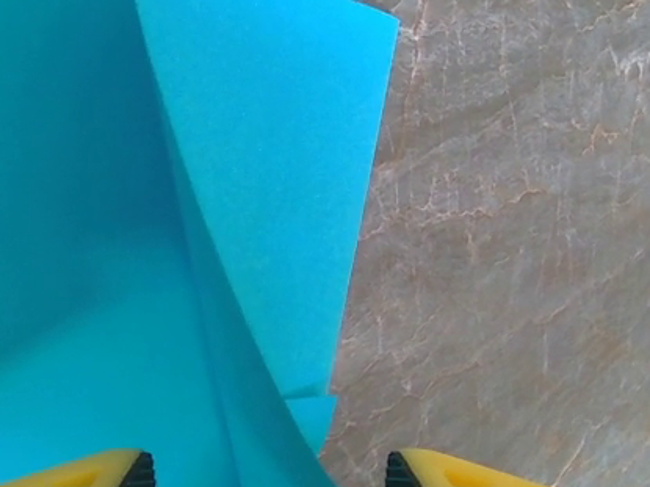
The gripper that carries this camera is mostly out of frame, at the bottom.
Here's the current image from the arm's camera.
(1) Alignment to the plane, two components please: lateral and vertical.
Solution: 0.1 inches to the left and 1.5 inches up to line up with the plane.
(2) Robot, how far forward along the gripper's axis is the plane from your fingertips?
Solution: 2.4 inches more.
